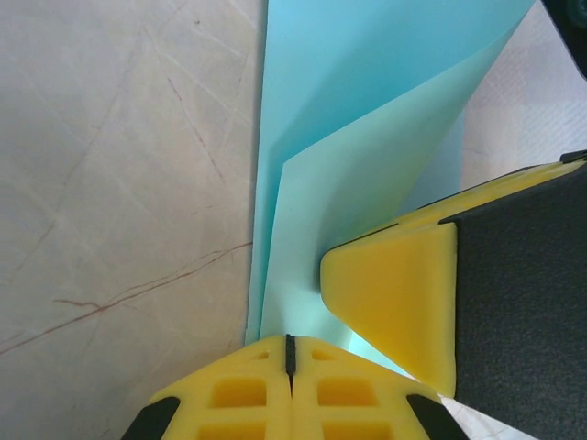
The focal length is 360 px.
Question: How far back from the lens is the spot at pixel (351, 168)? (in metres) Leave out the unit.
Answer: 0.097

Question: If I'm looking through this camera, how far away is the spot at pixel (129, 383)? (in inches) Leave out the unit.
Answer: 2.8

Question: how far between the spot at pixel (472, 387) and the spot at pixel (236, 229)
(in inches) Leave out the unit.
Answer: 2.3

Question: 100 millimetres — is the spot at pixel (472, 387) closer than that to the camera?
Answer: Yes

